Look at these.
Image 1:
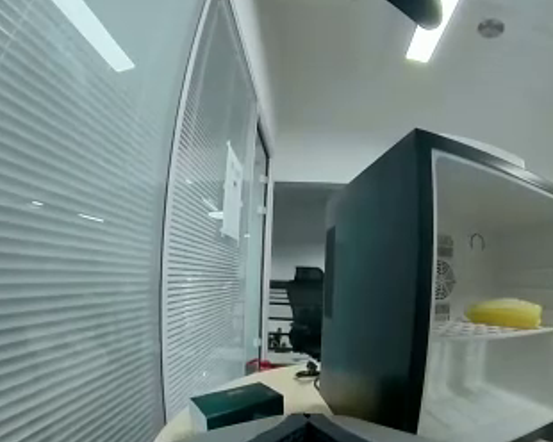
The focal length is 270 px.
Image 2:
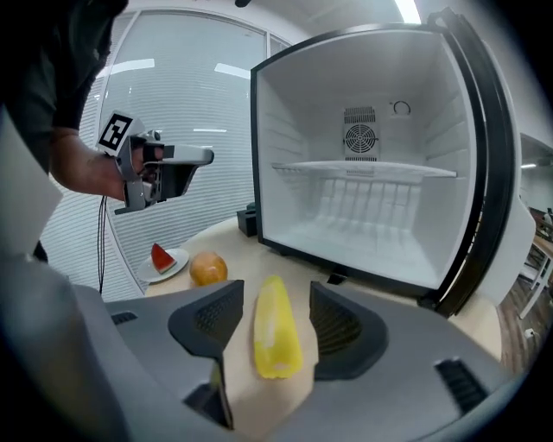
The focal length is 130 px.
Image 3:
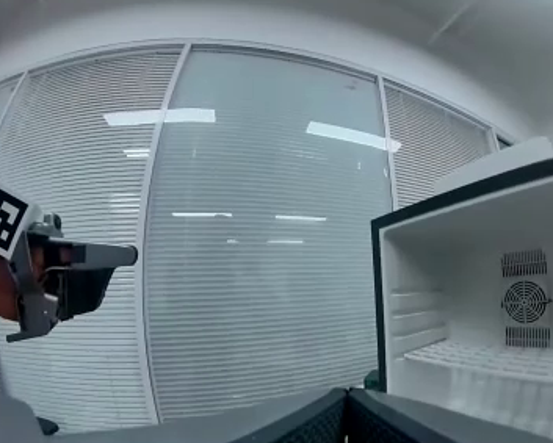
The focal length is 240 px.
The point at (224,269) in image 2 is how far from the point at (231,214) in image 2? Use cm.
My estimate is 68.3 centimeters.

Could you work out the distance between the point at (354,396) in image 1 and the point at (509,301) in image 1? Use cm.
Straight line: 34.7 centimeters.

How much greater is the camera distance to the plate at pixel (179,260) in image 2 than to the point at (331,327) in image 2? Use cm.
Roughly 22.1 centimeters farther from the camera.

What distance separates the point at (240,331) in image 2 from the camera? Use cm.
Approximately 14.9 centimeters.

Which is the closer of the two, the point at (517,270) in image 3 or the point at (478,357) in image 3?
Looks like the point at (478,357) in image 3.

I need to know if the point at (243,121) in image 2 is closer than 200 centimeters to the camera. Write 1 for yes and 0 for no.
1

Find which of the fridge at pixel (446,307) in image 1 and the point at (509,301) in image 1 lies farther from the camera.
The fridge at pixel (446,307) in image 1, it's more distant.

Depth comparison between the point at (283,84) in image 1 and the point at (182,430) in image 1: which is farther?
the point at (283,84) in image 1

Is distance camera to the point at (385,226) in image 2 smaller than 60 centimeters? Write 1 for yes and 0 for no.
1

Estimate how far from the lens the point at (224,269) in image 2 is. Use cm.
22.8 centimeters from the camera.

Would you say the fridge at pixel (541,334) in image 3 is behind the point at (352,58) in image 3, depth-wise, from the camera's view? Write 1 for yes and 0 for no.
0

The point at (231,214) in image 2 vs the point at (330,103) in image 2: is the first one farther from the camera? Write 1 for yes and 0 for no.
1

